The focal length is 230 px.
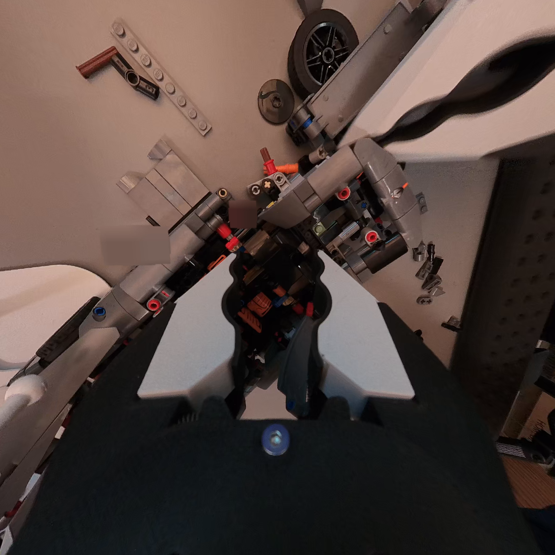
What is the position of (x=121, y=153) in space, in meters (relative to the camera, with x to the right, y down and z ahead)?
(-0.097, -0.077, 0.145)

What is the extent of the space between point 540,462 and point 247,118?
560 mm

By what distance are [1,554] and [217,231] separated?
22.1 cm

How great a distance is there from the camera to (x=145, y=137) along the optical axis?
0.14 m

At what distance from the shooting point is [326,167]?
0.369 ft

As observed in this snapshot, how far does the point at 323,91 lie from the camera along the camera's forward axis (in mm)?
126

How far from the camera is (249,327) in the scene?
0.17m

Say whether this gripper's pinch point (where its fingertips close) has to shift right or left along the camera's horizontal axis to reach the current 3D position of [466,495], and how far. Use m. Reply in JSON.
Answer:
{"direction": "right", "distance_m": 0.036}

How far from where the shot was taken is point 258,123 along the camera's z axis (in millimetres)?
155

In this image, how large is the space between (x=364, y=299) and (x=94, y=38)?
7.63 inches

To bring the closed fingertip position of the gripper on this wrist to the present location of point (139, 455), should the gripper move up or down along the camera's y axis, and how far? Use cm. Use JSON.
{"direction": "down", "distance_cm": 5.1}

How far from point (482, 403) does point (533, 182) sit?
25.5cm

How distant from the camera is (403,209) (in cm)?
12.1

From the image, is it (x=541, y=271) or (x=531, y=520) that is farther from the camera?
(x=531, y=520)

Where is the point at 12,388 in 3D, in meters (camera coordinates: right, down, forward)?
(-0.093, 0.039, 0.082)

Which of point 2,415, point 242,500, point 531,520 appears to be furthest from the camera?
point 531,520

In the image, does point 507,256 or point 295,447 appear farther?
point 507,256

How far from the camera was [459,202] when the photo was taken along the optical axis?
0.679 feet

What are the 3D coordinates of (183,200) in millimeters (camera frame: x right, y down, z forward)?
(-62, -51, 153)

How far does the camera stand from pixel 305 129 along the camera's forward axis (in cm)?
13.4

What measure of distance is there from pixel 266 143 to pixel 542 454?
53.3 centimetres

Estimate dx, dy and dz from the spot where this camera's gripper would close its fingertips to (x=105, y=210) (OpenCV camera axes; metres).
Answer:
(-0.113, -0.028, 0.002)

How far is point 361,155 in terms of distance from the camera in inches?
4.37

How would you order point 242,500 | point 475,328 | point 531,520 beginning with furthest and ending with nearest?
point 531,520 → point 475,328 → point 242,500

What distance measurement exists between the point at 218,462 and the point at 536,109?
159 mm

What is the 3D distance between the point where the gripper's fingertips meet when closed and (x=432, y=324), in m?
0.21

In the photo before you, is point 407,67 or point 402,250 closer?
point 407,67
